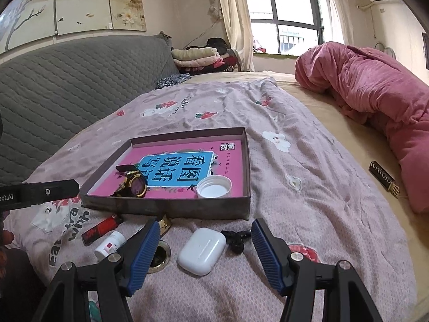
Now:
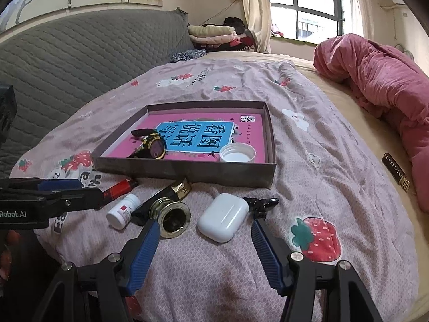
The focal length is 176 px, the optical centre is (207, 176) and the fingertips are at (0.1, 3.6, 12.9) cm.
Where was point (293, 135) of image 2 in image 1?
[273, 159]
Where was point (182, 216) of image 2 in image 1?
[163, 252]
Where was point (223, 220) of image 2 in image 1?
[200, 254]
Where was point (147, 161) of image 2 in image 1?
[129, 199]
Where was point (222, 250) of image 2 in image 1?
[201, 282]
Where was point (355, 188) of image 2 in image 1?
[338, 206]
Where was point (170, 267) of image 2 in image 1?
[154, 299]
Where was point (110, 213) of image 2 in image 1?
[97, 250]
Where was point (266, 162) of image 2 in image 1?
[242, 193]
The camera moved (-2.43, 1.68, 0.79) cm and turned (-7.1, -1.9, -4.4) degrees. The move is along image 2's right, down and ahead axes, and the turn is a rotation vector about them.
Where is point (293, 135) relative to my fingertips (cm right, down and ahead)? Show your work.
In image 1: (273, 159)
Lens distortion: too large to triangulate
Depth by eye ≈ 29.0 cm
Right of the camera ≈ 16.0 cm
Down from the camera ≈ -7.6 cm
Offset = (right, down, depth) − fingertips = (16.0, -7.6, 29.0) − (0.1, 3.6, 12.9) = (15.9, -11.2, 16.1) cm
Between the fingers? no
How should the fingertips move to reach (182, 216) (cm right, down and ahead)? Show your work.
In image 1: (163, 252)
Lens distortion: too large to triangulate
Depth by eye ≈ 19.6 cm
Right of the camera = (x − centre x) × depth / focal length = (182 − 207) × 19.6 / 176 = -2.8 cm
Down from the camera = (y − centre y) × depth / focal length = (216 − 176) × 19.6 / 176 = 4.5 cm
Offset = (right, down, depth) − fingertips = (-2.8, 4.5, 19.6) − (0.1, 3.6, 12.9) = (-2.9, 0.9, 6.7) cm
Between the fingers? no
